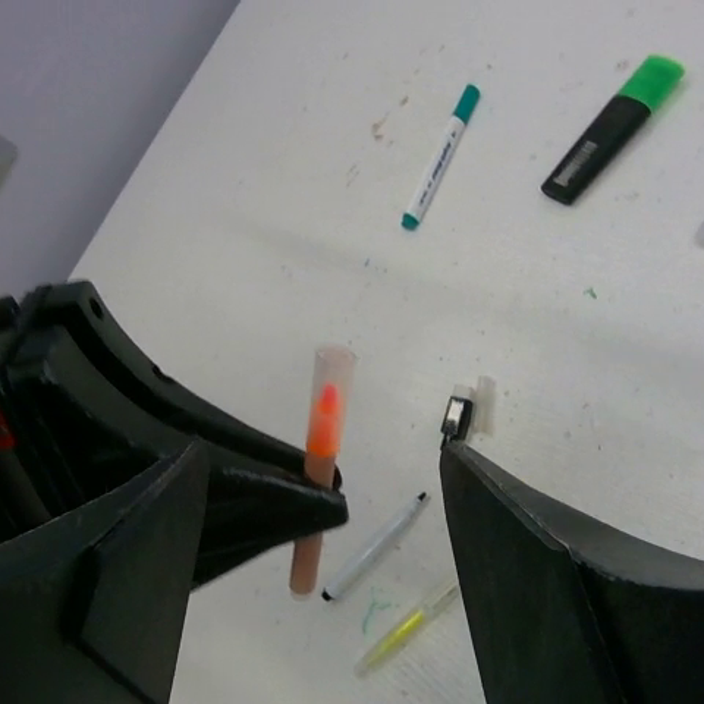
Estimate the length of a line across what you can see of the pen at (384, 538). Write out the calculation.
Actual size ≈ 8.8 cm
Edge pixels: (324, 598), (428, 495)
Apparent size = √((428 − 324)² + (598 − 495)²) = 146 px
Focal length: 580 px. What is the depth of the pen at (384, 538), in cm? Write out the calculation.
Distance = focal length × actual size ÷ apparent size = 580 × 8.8 ÷ 146 = 35.0 cm
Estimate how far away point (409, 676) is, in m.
0.310
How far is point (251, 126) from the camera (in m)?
0.566
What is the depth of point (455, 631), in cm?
30.7
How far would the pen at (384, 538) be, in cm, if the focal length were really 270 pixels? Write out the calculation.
Distance = focal length × actual size ÷ apparent size = 270 × 8.8 ÷ 146 = 16.3 cm
